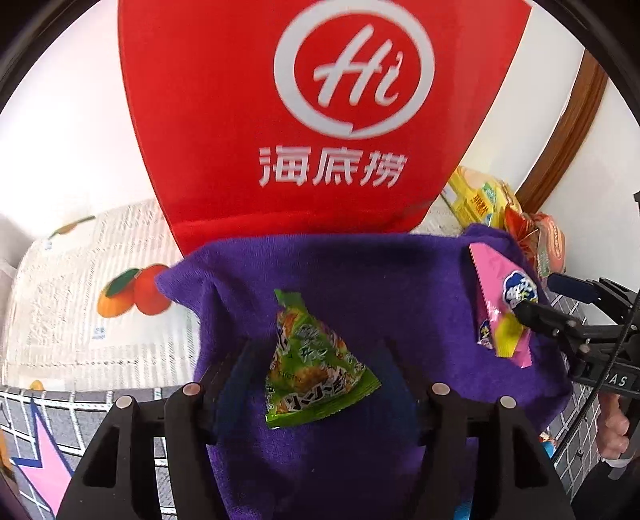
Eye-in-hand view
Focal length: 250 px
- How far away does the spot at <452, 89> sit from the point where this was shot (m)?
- approximately 0.096 m
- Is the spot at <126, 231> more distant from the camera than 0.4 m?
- no
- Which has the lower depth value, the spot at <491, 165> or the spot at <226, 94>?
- the spot at <226, 94>
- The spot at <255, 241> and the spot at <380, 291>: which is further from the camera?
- the spot at <380, 291>
